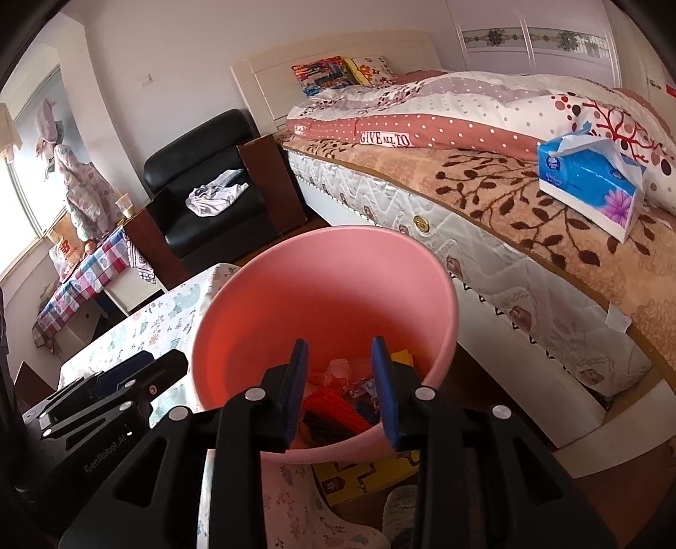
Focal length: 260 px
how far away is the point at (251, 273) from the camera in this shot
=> 27.0 centimeters
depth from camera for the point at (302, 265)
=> 28.9 centimeters
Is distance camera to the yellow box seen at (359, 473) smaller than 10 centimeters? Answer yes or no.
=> no
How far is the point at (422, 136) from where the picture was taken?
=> 41.2 centimeters
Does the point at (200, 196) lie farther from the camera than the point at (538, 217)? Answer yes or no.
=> yes
